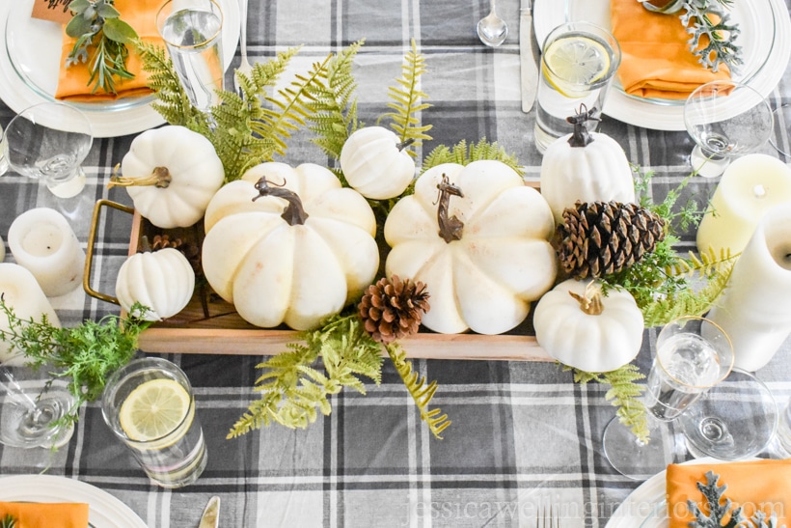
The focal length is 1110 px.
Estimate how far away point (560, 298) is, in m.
1.00
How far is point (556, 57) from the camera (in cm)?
115.9
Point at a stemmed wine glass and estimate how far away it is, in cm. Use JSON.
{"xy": [669, 393], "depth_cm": 101.2}
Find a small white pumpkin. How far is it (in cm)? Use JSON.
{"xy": [289, 245], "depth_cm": 99.5}
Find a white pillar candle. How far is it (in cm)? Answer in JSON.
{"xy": [47, 250], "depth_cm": 111.1}
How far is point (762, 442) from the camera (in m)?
1.03
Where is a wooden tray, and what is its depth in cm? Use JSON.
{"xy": [273, 343], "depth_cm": 104.7}
